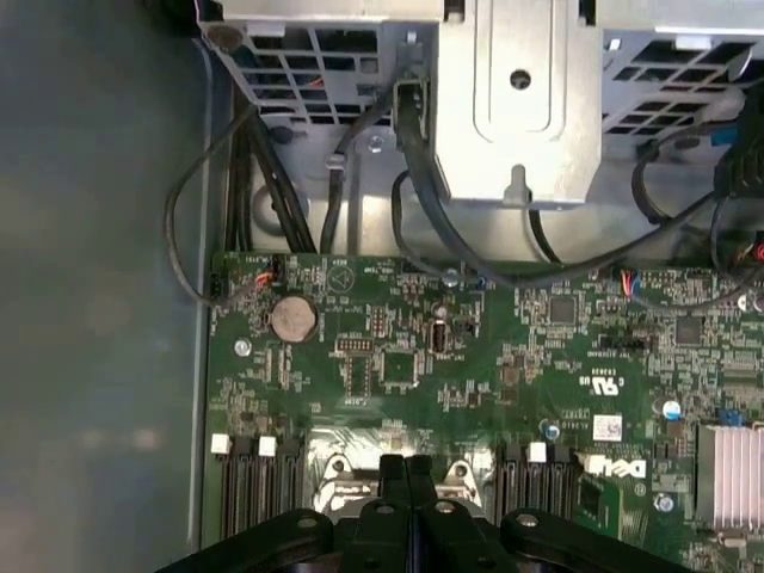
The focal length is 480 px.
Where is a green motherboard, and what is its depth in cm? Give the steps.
Position in the image: (581, 405)
Edges: (208, 397), (755, 425)
Span in pixels = √((755 - 208)² + (425 - 397)²) = 548 px
True span ≈ 24.7 cm
Distance from the camera = focal length × true span / span in pixels = 480 × 24.7 / 548 = 21.6 cm
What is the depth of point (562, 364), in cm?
21.6
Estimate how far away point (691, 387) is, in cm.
21.5
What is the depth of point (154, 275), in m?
0.170
